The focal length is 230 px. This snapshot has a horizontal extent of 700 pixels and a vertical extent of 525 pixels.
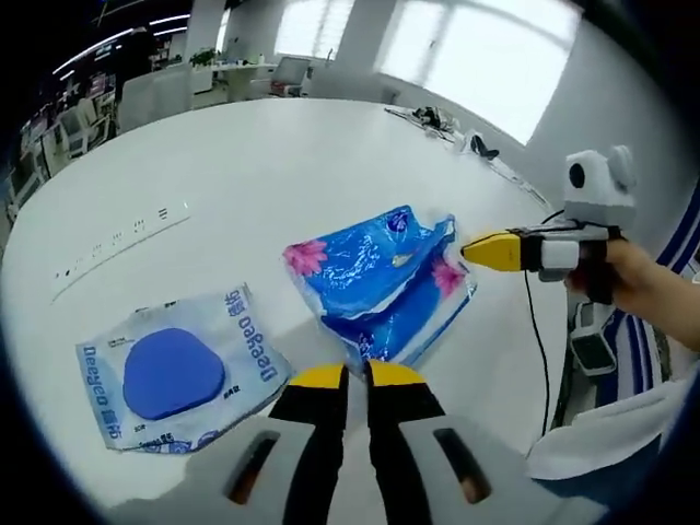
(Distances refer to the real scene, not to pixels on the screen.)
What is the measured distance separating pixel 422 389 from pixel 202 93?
547.0 centimetres

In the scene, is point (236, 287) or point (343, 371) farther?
point (236, 287)

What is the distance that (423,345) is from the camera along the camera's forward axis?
0.151m

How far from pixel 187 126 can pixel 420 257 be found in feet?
2.227

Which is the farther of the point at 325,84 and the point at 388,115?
the point at 325,84

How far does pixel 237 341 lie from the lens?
0.540 ft

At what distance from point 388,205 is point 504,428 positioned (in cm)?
37.4

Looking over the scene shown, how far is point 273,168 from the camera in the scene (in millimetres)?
362

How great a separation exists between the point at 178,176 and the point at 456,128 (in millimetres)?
1467

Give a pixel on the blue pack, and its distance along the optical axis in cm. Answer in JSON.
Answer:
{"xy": [377, 279], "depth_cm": 14.7}

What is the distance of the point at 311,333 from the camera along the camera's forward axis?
0.204 metres

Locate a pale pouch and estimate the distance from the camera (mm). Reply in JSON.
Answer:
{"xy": [249, 357], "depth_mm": 159}

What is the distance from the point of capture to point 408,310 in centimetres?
15.0

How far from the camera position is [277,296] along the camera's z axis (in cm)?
21.7

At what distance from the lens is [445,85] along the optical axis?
1.532 metres

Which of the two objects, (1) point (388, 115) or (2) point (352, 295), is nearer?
(2) point (352, 295)

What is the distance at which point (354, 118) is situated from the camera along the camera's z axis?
2.337ft

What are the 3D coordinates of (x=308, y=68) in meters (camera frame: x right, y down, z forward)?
(-0.556, -2.203, 1.936)

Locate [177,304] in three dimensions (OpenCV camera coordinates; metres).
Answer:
(-0.164, 0.041, 0.161)
